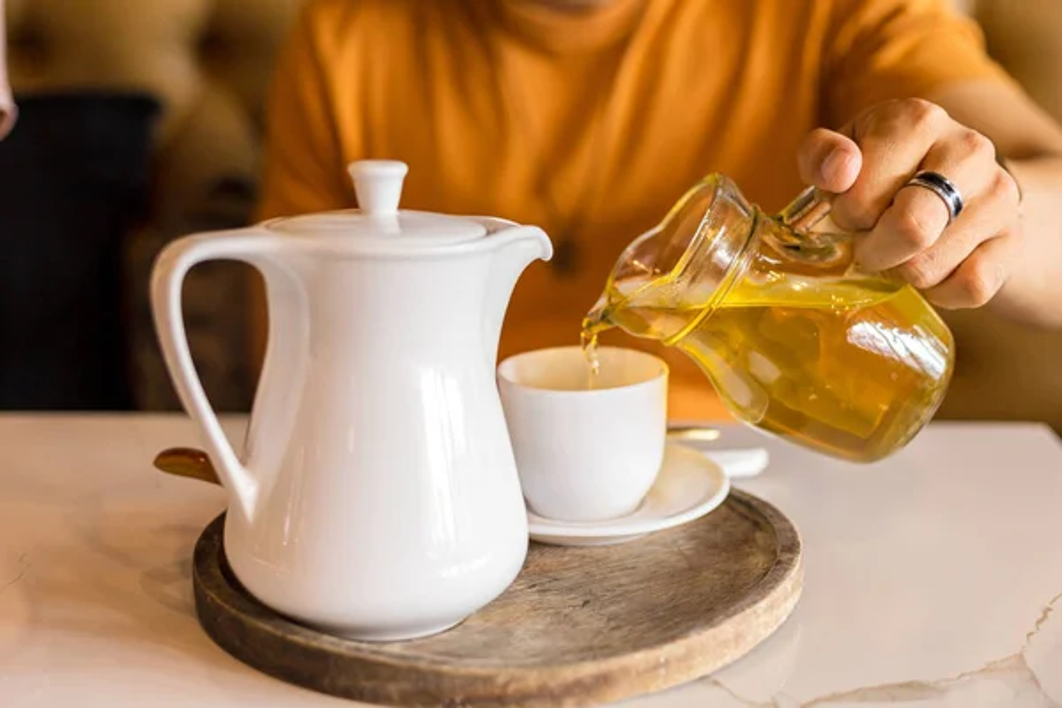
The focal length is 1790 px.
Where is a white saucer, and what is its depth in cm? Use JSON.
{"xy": [655, 510], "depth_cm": 83.3}
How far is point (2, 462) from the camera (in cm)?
97.9
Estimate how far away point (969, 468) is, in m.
0.970
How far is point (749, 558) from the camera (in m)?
0.804
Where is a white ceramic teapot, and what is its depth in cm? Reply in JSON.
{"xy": [369, 413], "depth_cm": 70.1}
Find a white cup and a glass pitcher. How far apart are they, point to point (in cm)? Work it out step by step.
White cup: at (584, 429), depth ~ 79.9 cm
Glass pitcher: at (783, 321), depth ~ 80.8 cm
Difference across the image ~ 10.2 cm
Depth difference = 80.8 - 79.9 = 0.9 cm
Distance = sqrt(difference across the image**2 + depth difference**2) = sqrt(10.2**2 + 0.9**2) = 10.2 cm
